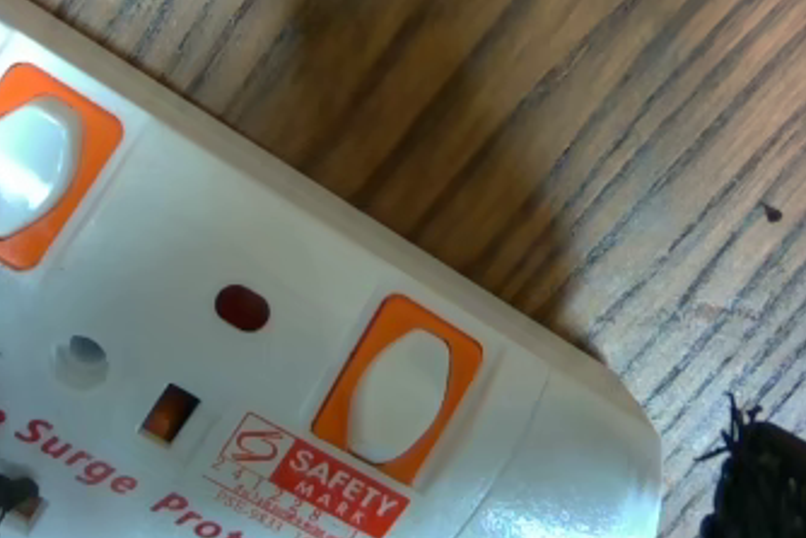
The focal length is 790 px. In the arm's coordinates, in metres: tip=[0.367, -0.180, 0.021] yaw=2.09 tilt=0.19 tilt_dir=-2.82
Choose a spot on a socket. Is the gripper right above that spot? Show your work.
Socket: pixel (191, 351)
Where the gripper would land: (347, 431)
Gap right in the image ~ -0.020 m
Gap up in the image ~ 0.011 m
Image right, in the arm's axes = (cos(yaw), sin(yaw)) = (cos(2.09), sin(2.09)) = (-0.496, 0.868)
Image up, in the arm's axes = (-sin(yaw), cos(yaw)) = (-0.868, -0.496)
Move = gap right * image right + gap up * image up = -0.020 * (-0.496, 0.868) + 0.011 * (-0.868, -0.496) = (0.000, -0.023) m
New position = tip + move = (0.367, -0.180) + (0.000, -0.023) = (0.367, -0.203) m
Distance to move = sqrt(0.000**2 + (-0.023)**2) = 0.023 m
Lined up (within 0.02 m)? 0.023 >= 0.02, so no
